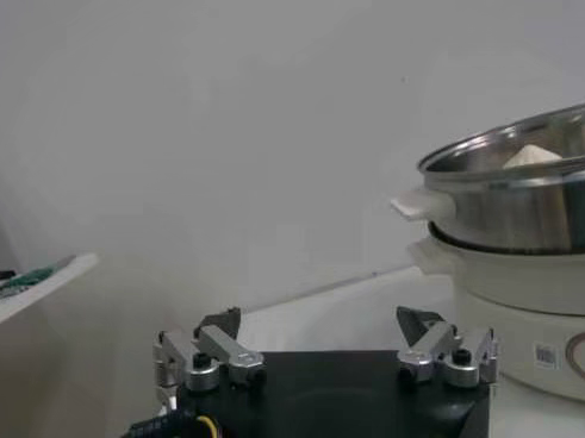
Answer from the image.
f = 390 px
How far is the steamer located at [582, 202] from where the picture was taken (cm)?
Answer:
27.7 centimeters.
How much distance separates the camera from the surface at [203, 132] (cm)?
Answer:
68.8 centimeters.
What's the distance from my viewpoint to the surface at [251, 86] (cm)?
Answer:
67.0 centimeters.
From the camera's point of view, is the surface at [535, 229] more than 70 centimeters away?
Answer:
No.
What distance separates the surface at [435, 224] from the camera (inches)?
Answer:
17.0 inches.
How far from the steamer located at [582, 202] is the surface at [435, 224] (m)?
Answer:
0.164 meters.
